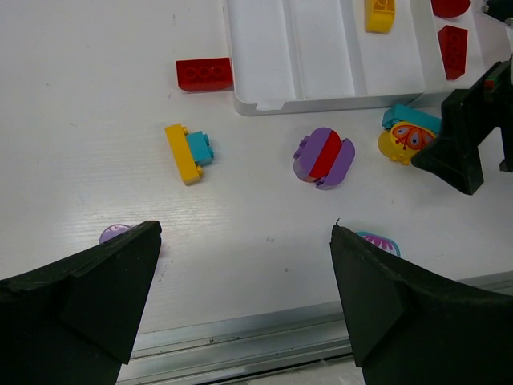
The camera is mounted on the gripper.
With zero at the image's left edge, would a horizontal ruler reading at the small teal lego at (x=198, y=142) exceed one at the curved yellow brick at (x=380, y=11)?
no
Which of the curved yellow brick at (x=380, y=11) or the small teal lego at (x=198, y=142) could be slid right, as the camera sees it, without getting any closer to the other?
the curved yellow brick
